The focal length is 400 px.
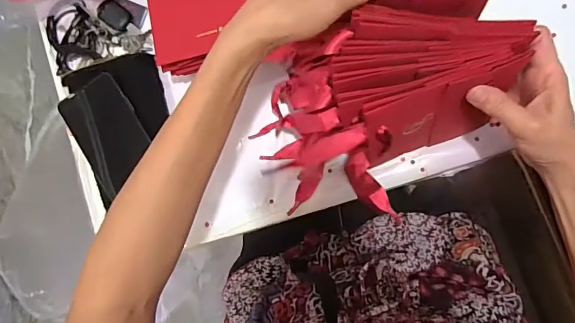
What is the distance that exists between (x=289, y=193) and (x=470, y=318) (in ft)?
0.771

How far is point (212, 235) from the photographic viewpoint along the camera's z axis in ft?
1.575

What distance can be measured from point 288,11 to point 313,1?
22 mm

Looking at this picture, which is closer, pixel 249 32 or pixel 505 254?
pixel 249 32

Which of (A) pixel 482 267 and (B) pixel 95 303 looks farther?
(A) pixel 482 267

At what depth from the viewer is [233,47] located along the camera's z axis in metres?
0.285

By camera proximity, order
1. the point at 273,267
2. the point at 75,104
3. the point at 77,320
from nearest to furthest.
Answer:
1. the point at 77,320
2. the point at 75,104
3. the point at 273,267

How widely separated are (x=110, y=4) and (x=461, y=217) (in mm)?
531

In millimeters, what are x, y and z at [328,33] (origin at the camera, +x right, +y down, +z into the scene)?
(38, -120, 375)

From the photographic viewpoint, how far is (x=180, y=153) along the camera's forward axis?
28.7 centimetres

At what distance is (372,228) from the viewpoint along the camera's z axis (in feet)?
1.840

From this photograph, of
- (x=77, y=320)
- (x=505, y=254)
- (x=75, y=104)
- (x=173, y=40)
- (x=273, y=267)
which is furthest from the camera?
(x=505, y=254)

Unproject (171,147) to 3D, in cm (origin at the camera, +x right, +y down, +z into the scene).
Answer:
(-8.4, -1.0, 29.0)

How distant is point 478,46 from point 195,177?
0.790 ft

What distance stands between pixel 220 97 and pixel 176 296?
3.866 ft

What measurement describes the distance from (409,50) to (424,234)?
29.6 cm

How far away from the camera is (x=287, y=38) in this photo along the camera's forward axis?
0.985 ft

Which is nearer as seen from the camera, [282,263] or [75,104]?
[75,104]

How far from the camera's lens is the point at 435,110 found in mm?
372

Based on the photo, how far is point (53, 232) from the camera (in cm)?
59.3

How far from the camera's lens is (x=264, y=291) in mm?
553

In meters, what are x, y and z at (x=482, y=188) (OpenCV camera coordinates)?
(0.416, 0.057, 0.876)

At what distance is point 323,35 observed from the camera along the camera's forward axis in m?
0.375
